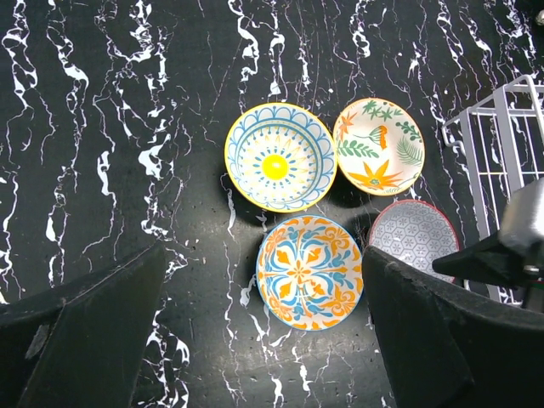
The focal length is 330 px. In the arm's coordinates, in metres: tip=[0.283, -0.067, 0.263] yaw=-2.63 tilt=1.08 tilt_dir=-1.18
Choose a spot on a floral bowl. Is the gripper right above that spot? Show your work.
Floral bowl: pixel (380, 148)
Where the gripper would land: (215, 262)
Offset right in the picture ≈ 0.212 m
Offset up in the picture ≈ 0.154 m
Picture right, in the arm's axes = (cos(yaw), sin(yaw)) = (cos(-2.63), sin(-2.63)) = (-0.872, -0.490)
Picture up, in the arm's axes = (-sin(yaw), cos(yaw)) = (0.490, -0.872)
Move = offset right * picture right + offset up * picture up = 0.212 * (-0.872, -0.490) + 0.154 * (0.490, -0.872) = (-0.109, -0.238) m
New position = tip + move = (0.283, -0.067) + (-0.109, -0.238) = (0.174, -0.305) m
Distance to move = sqrt((-0.109)^2 + (-0.238)^2) = 0.262 m
Lined up (within 0.02 m)? 0.262 >= 0.02, so no
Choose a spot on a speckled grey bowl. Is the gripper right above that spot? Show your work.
Speckled grey bowl: pixel (410, 229)
Where the gripper would land: (215, 262)
Offset right in the picture ≈ 0.245 m
Offset up in the picture ≈ 0.045 m
Picture right, in the arm's axes = (cos(yaw), sin(yaw)) = (cos(-2.63), sin(-2.63)) = (-0.872, -0.490)
Picture up, in the arm's axes = (-sin(yaw), cos(yaw)) = (0.490, -0.872)
Move = offset right * picture right + offset up * picture up = 0.245 * (-0.872, -0.490) + 0.045 * (0.490, -0.872) = (-0.192, -0.159) m
New position = tip + move = (0.283, -0.067) + (-0.192, -0.159) = (0.091, -0.226) m
Distance to move = sqrt((-0.192)^2 + (-0.159)^2) = 0.249 m
Lined up (within 0.02 m)? 0.249 >= 0.02, so no
